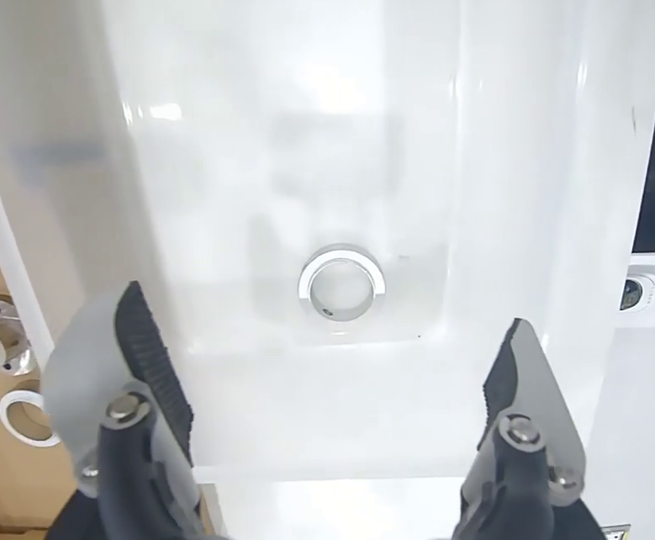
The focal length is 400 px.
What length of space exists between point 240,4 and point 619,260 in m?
0.242

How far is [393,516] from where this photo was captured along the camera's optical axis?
0.984 feet

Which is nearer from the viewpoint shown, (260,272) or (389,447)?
(260,272)

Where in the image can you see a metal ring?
[341, 281]

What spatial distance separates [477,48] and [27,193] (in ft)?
0.674

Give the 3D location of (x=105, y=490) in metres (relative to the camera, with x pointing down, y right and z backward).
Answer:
(0.041, -0.041, -0.069)

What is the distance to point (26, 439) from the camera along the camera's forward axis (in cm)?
27.2

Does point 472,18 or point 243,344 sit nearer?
point 472,18

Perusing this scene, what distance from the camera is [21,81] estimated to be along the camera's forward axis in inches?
5.92

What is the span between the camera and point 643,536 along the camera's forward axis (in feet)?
4.013

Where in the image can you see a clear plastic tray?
[272,72]

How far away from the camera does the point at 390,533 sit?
30.6 cm

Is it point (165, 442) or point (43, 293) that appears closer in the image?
point (165, 442)

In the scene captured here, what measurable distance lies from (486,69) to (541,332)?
6.00 inches

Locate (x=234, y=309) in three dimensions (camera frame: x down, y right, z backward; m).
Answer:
(0.025, -0.057, -0.245)

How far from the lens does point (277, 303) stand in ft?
0.798

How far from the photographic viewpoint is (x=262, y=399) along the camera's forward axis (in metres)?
0.264

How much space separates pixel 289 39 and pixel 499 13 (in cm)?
10.0

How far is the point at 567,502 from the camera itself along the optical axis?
7.5cm
